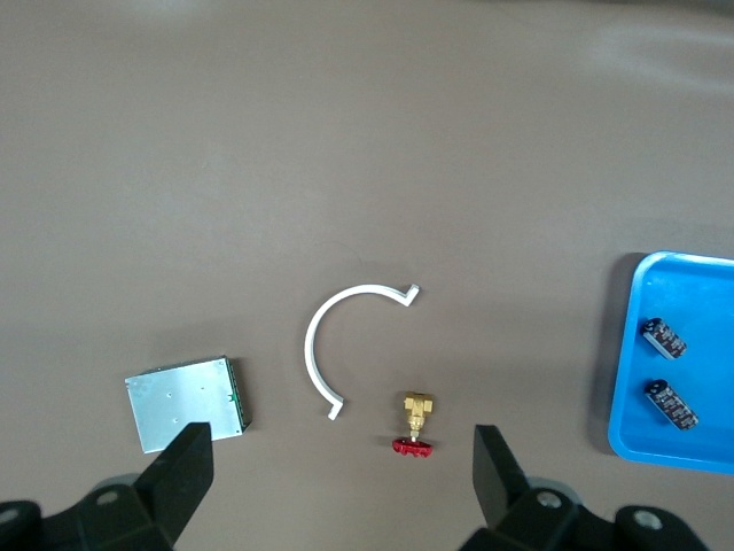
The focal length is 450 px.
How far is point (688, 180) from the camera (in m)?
0.557
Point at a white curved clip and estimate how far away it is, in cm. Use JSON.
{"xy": [362, 289], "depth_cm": 54.9}
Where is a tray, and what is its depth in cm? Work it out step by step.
Pixel: (686, 289)
Edge pixels: (669, 464), (697, 256)
Span in the image = sqrt((697 - 669)^2 + (464 - 256)^2) = 210 px
Real span: about 25.8 cm
Distance from the camera = focal length * real span / span in the image = 450 * 25.8 / 210 = 55.3 cm
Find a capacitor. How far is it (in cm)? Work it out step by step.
Pixel: (658, 390)
Edge pixels: (651, 383), (691, 427)
Span in the image = sqrt((691 - 651)^2 + (427 - 383)^2) = 59 px
Real span: about 6.9 cm
Distance from the camera = focal length * real span / span in the image = 450 * 6.9 / 59 = 52.6 cm
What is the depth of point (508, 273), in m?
0.567
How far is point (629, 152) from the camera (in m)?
0.557
